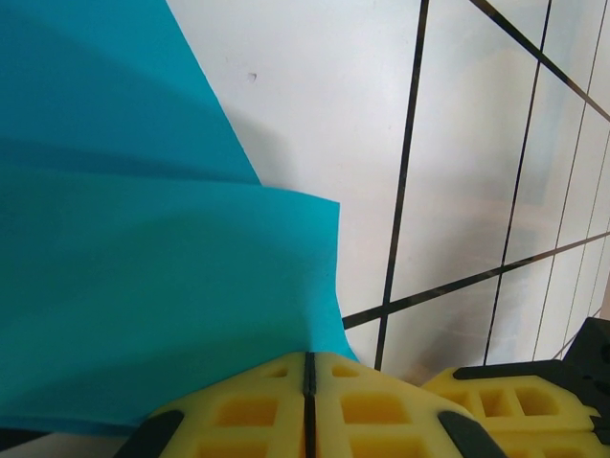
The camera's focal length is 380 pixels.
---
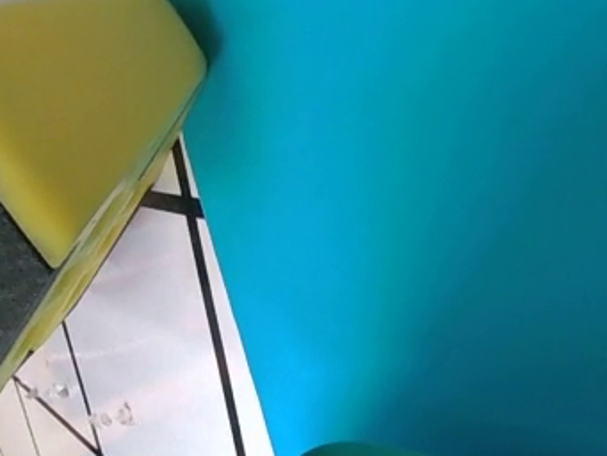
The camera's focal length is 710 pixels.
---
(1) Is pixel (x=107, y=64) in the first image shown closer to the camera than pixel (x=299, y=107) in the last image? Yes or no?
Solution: Yes
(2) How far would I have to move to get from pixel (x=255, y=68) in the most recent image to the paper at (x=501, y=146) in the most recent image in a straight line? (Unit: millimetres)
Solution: 43 millimetres
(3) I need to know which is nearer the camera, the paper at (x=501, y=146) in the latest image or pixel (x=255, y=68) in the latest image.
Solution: The paper at (x=501, y=146) in the latest image
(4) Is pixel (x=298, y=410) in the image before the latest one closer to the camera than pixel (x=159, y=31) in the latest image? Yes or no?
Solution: Yes
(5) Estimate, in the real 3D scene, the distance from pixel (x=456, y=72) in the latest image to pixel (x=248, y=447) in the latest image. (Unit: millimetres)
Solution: 97 millimetres
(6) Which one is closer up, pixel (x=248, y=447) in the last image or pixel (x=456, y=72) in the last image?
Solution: Pixel (x=456, y=72) in the last image
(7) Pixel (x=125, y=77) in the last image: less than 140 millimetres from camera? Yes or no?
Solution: Yes
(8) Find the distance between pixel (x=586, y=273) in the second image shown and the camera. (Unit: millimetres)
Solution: 72 millimetres
